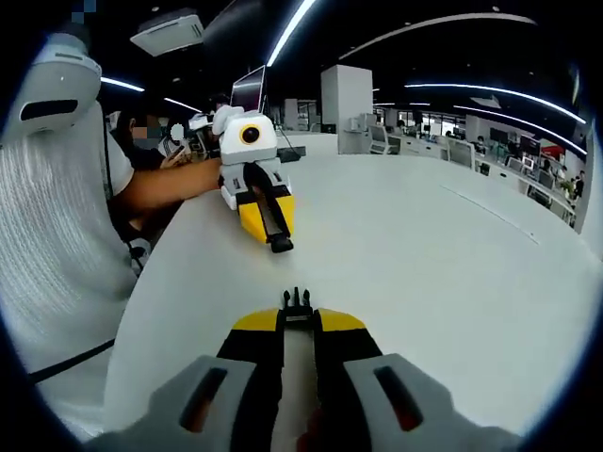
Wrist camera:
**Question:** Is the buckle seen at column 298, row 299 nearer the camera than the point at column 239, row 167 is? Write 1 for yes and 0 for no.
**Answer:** 1

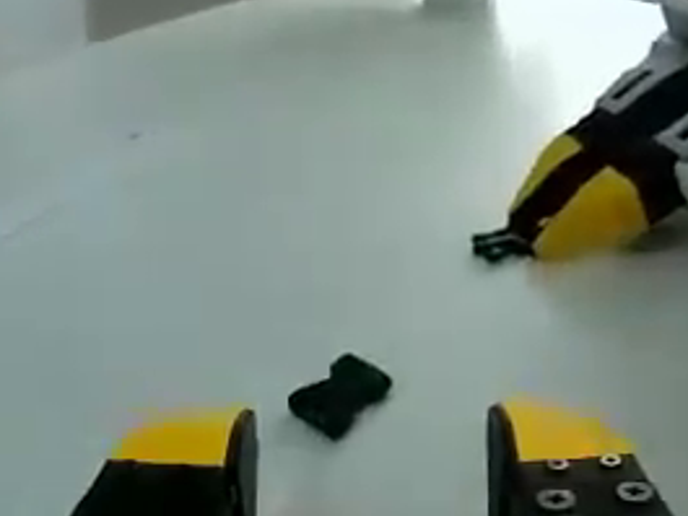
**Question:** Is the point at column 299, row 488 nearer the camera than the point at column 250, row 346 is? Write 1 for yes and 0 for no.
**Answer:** 1

